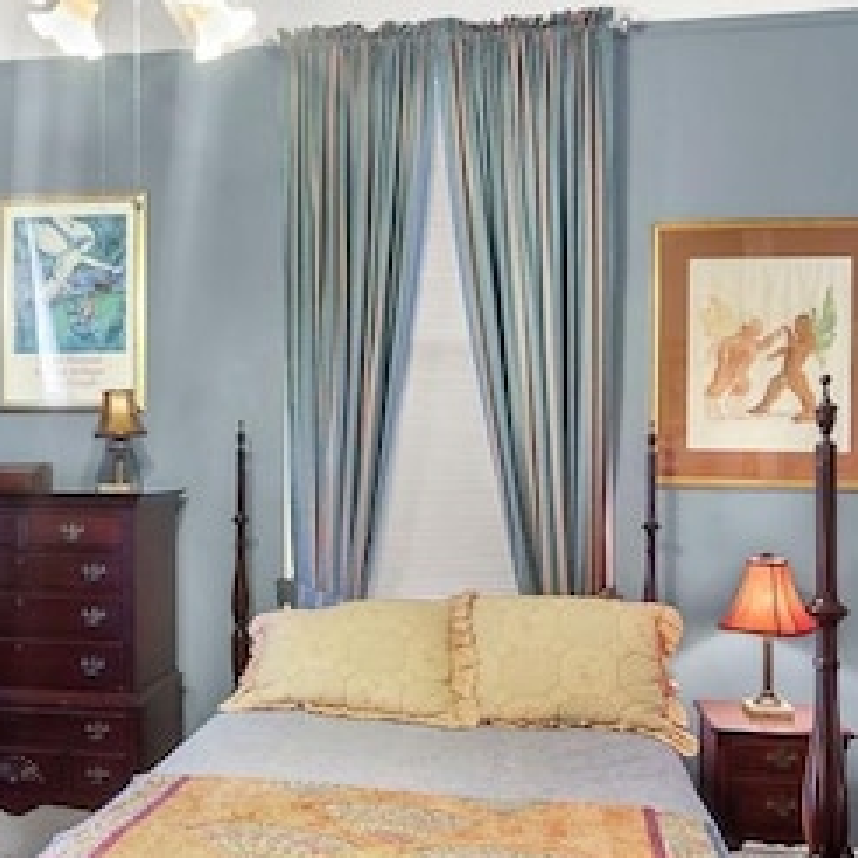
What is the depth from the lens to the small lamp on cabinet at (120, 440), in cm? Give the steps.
Edges: (122, 388), (117, 491)
Actual size across the line of sight ≈ 36.3 cm
Size in pixels = sqrt((122 - 117)^2 + (491 - 388)^2) = 103 px
Focal length ≈ 1160 px
Distance from the camera = focal length * actual size / size in pixels = 1160 * 36.3 / 103 = 408.8 cm
